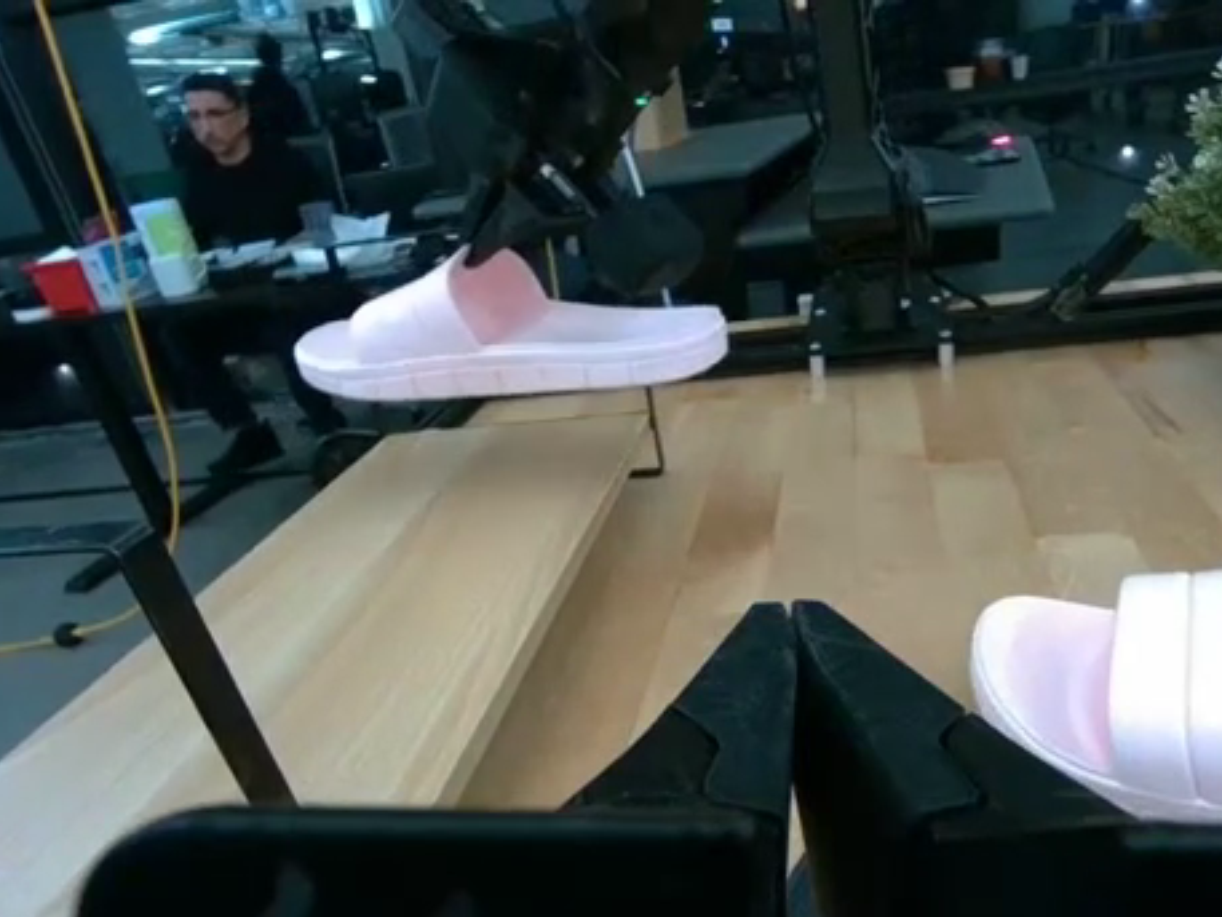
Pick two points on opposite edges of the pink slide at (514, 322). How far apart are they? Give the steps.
Physical size: about 24.8 cm
Endpoints: (310, 331), (721, 314)
Apparent size = sqrt((721 - 310)^2 + (331 - 314)^2) = 411 px
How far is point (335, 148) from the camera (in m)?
2.451
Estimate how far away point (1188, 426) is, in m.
0.571
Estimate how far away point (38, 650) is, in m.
2.313
